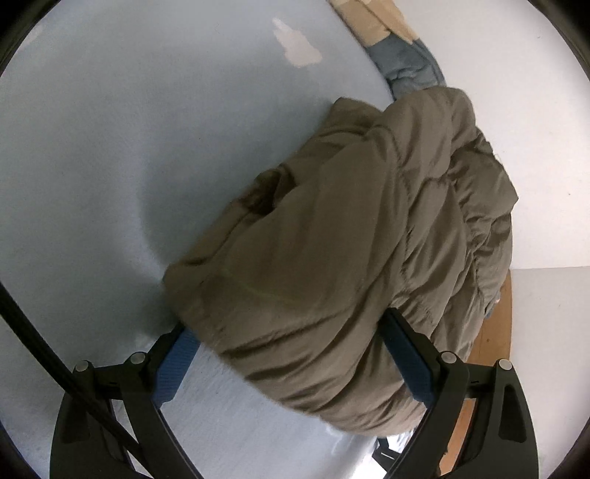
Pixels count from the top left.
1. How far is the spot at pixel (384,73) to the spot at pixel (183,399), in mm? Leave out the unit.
565
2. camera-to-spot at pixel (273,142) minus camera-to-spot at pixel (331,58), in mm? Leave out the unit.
-76
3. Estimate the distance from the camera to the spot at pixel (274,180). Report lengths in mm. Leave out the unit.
136
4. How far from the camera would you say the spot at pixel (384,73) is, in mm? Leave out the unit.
338
